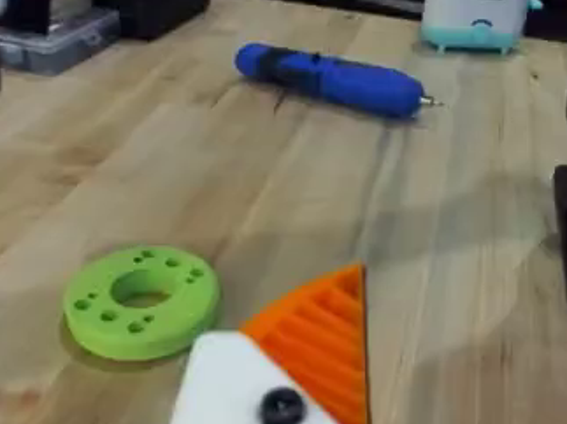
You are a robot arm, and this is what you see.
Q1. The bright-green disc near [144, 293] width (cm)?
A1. approx. 8.5 cm

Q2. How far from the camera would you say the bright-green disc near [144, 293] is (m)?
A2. approx. 0.404 m

